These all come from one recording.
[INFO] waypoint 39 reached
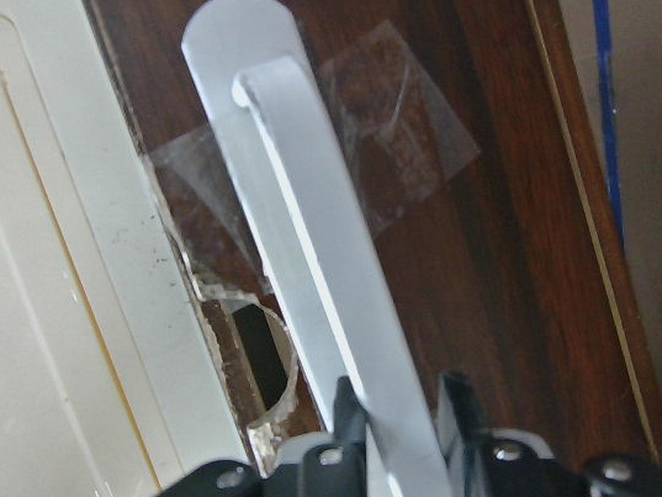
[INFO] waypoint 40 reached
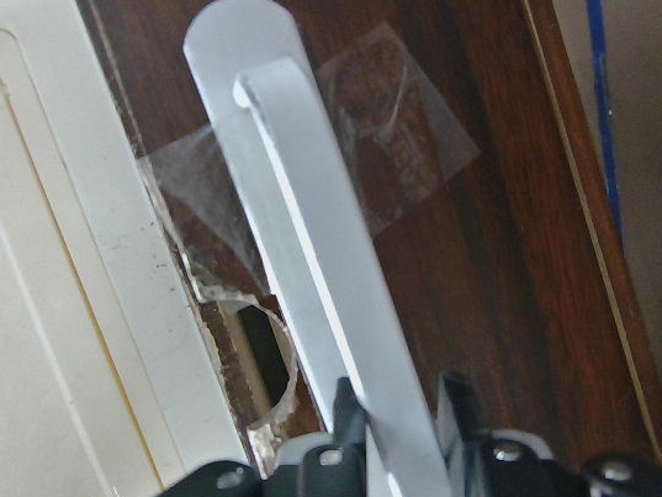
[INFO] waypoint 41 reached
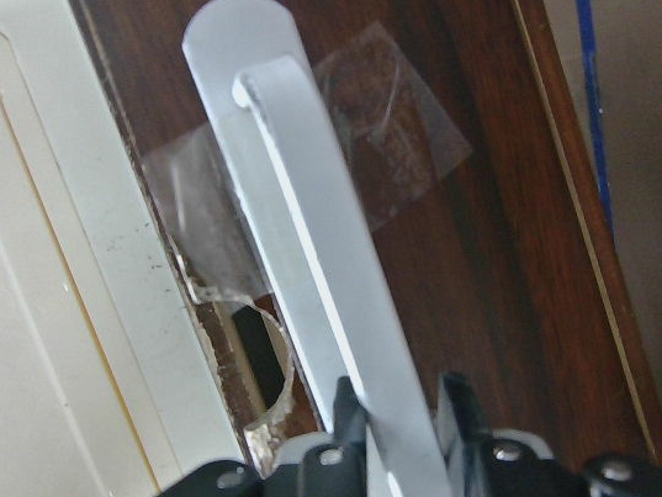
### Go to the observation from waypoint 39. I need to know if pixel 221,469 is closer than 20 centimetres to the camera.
Yes

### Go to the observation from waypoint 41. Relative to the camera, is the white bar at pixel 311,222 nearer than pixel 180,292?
Yes

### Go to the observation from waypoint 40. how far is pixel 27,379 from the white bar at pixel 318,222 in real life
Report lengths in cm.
20.0 centimetres

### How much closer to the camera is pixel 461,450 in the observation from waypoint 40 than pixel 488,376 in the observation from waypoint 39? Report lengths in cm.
16.4 centimetres

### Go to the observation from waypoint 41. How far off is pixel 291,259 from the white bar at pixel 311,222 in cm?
2.8 centimetres

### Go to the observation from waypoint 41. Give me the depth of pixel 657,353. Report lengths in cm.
28.5 centimetres

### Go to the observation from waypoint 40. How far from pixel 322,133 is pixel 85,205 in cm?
17.0 centimetres

